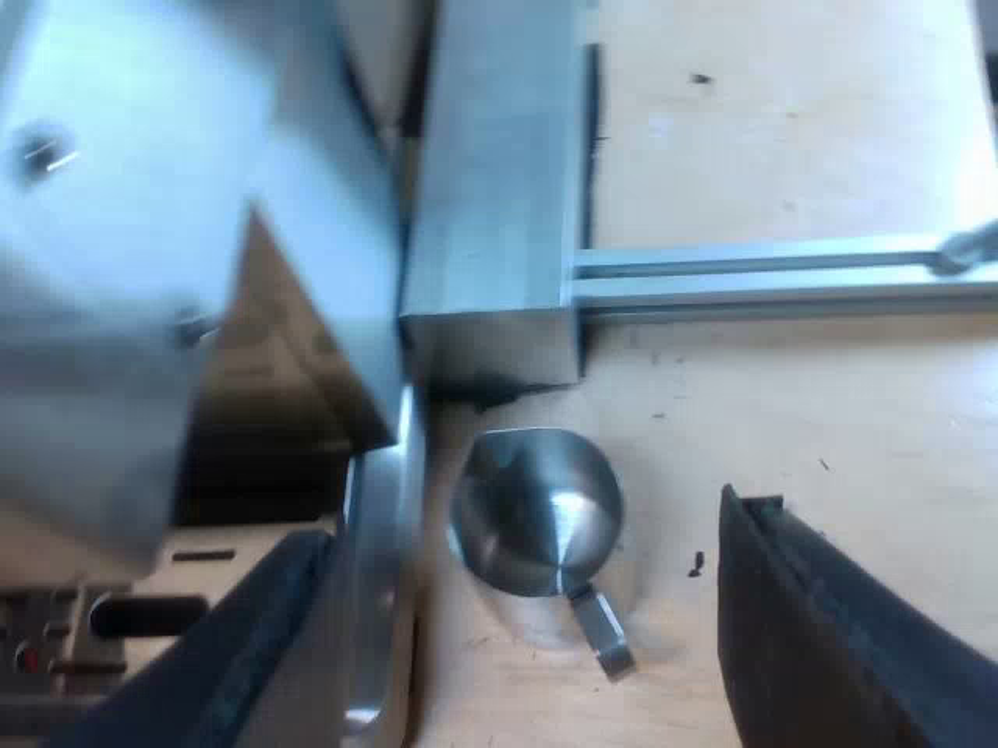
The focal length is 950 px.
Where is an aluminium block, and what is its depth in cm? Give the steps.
Location: (491, 187)
Edge pixels: (414, 200), (581, 204)
Size in pixels = √((581 − 414)² + (204 − 200)²) = 167 px
True size ≈ 8.3 cm
Distance = focal length × true size ÷ size in pixels = 950 × 8.3 ÷ 167 = 47.2 cm
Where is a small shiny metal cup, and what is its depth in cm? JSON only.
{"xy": [538, 502], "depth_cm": 42.6}
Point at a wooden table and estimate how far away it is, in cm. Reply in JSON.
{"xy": [811, 437], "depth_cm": 46.8}
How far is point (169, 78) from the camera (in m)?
0.255
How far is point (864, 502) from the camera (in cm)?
45.0
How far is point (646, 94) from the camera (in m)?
0.586
